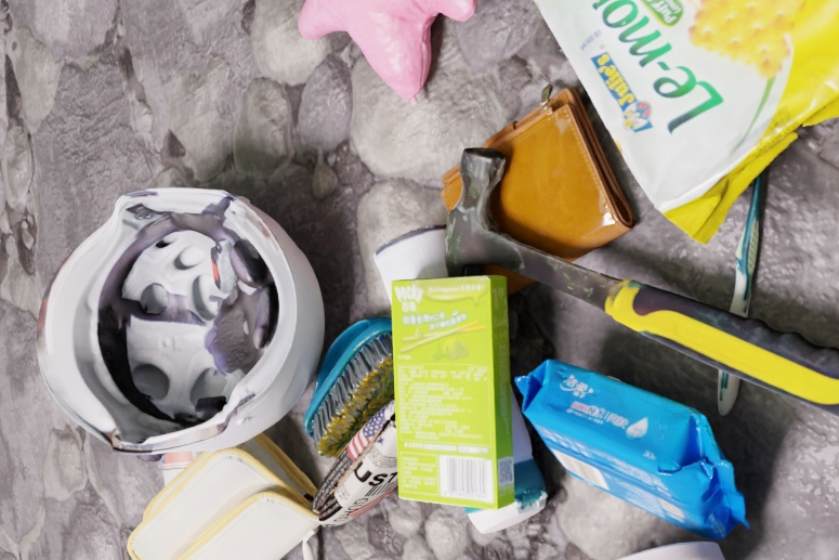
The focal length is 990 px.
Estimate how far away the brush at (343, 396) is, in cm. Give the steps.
Edge pixels: (387, 317), (324, 457)
Actual span across the line of sight ≈ 12.7 cm
Span in pixels = sqrt((387 - 324)^2 + (457 - 317)^2) = 154 px
Distance = focal length * actual span / span in pixels = 990 * 12.7 / 154 = 81.6 cm
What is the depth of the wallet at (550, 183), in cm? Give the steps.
Edge pixels: (523, 116), (587, 253)
Actual span across the line of sight ≈ 10.6 cm
Span in pixels = sqrt((587 - 523)^2 + (253 - 116)^2) = 151 px
Distance = focal length * actual span / span in pixels = 990 * 10.6 / 151 = 69.5 cm
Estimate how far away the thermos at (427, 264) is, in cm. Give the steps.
Edge pixels: (407, 232), (514, 526)
Actual span across the line of sight ≈ 23.2 cm
Span in pixels = sqrt((514 - 407)^2 + (526 - 232)^2) = 313 px
Distance = focal length * actual span / span in pixels = 990 * 23.2 / 313 = 73.4 cm
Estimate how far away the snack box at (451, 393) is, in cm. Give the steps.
Edge pixels: (450, 277), (457, 506)
Actual span across the line of sight ≈ 15.8 cm
Span in pixels = sqrt((457 - 450)^2 + (506 - 277)^2) = 229 px
Distance = focal length * actual span / span in pixels = 990 * 15.8 / 229 = 68.3 cm
